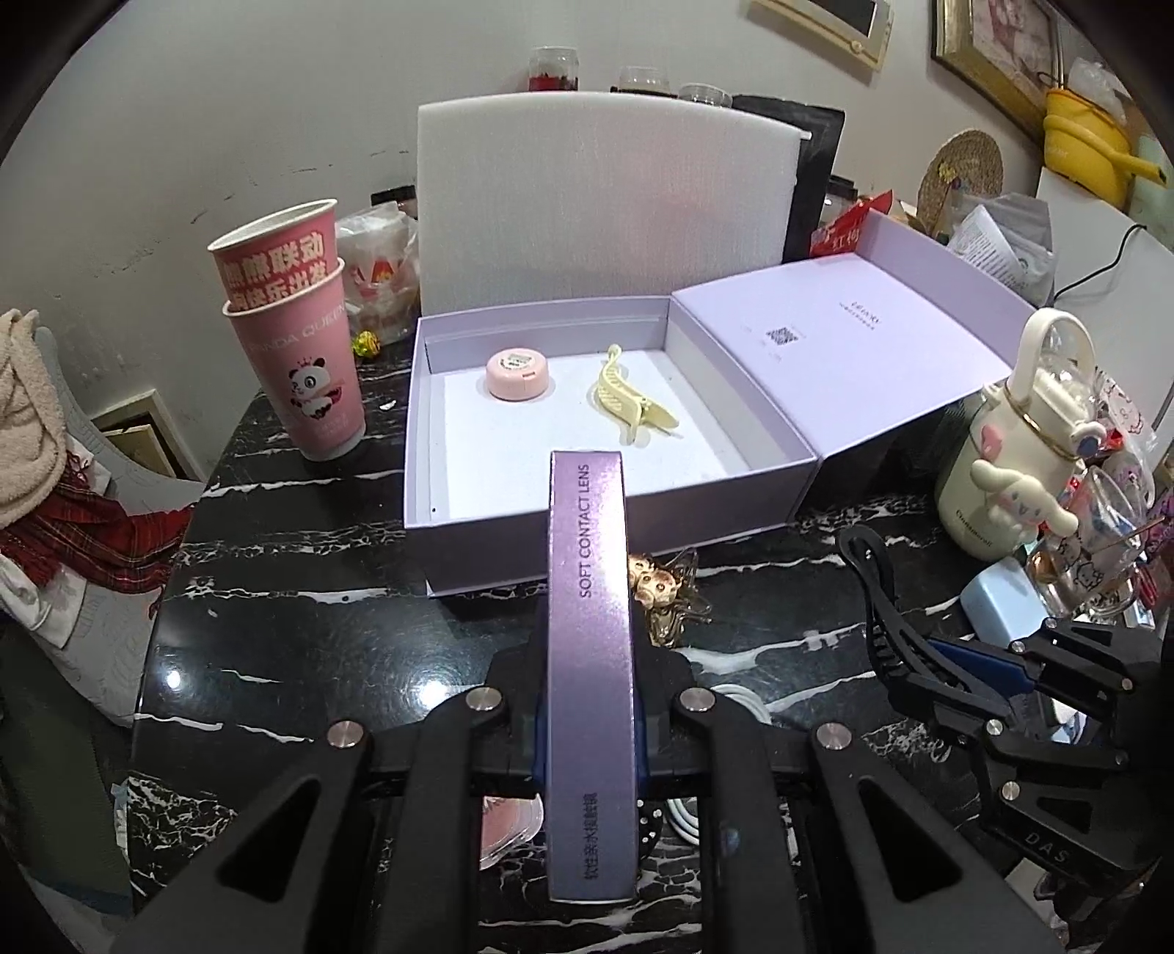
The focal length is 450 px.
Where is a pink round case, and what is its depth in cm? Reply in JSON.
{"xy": [516, 375], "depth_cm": 32.8}
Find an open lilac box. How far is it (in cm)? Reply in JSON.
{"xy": [441, 478], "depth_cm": 28.3}
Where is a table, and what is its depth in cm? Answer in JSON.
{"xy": [309, 624], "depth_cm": 21.0}
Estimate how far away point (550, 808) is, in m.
0.061
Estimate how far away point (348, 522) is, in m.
0.259
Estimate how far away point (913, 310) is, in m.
0.285
